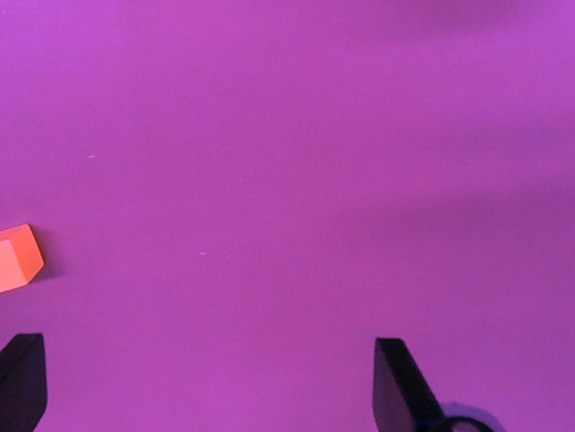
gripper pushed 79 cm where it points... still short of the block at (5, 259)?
No
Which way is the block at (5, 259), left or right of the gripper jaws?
The lateral correction needed for the block at (5, 259) is to the left.
